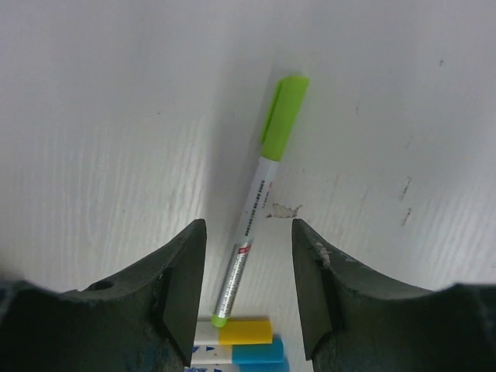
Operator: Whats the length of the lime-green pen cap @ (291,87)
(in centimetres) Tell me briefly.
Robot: About 4.1 cm.
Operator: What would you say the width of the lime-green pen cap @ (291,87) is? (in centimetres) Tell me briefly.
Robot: About 1.4 cm, judging by the image.
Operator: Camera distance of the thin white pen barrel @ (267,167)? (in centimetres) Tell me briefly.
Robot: 15.2 cm or so.
